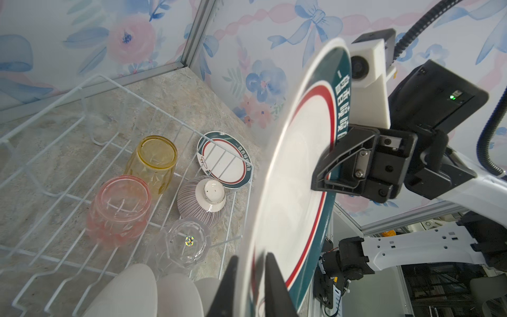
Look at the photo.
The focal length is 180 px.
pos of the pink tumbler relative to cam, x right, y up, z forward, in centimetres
(-16.8, -6.3, 22.8)
